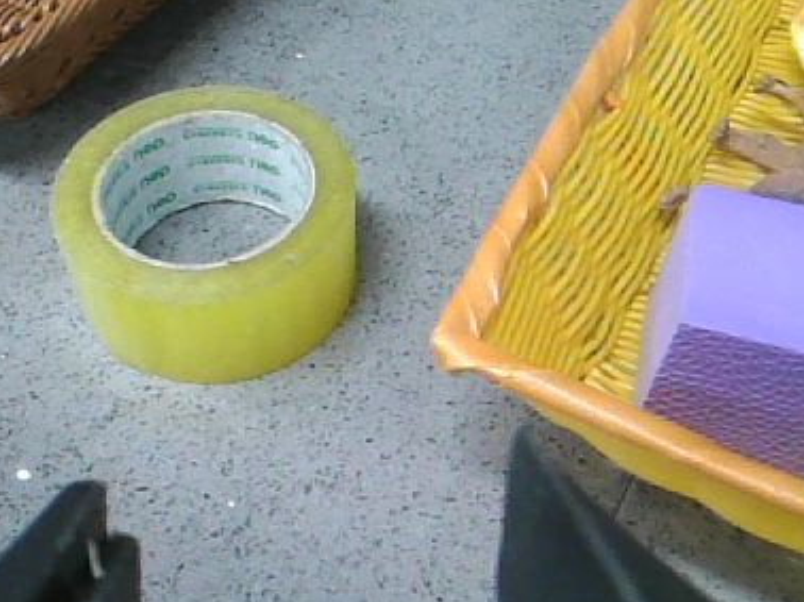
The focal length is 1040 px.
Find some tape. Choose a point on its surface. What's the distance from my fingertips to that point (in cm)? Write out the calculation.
Where the fingertips would meet: pixel (317, 549), depth: about 11.7 cm
Tape: pixel (228, 320), depth: about 35.5 cm
Ahead = object depth - fingertip depth = 35.5 - 11.7 = 23.8 cm
Right of the fingertips: about -2.4 cm
Down from the fingertips: about -1.2 cm
Straight-line distance = sqrt(ahead^2 + right^2 + down^2) = sqrt(23.8^2 + (-2.4)^2 + (-1.2)^2) = 24.0 cm
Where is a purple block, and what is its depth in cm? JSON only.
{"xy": [777, 352], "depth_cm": 28.7}
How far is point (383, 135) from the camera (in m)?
0.46
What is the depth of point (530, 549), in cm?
10.2
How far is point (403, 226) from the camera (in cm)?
42.7
